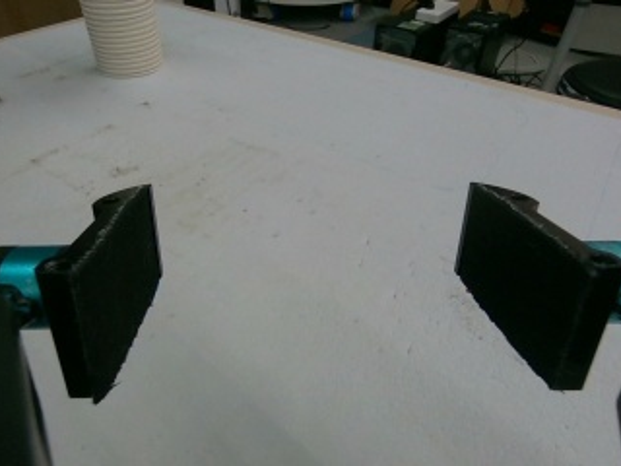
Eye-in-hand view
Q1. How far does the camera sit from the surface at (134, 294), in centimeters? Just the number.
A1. 9.2

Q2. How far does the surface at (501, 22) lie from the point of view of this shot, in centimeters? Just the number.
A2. 165.8

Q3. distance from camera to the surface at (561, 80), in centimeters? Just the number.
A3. 106.8

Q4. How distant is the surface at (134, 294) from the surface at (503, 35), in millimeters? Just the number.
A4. 1999

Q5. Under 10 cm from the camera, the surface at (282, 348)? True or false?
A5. false

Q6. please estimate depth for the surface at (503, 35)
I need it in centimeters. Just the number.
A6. 173.9

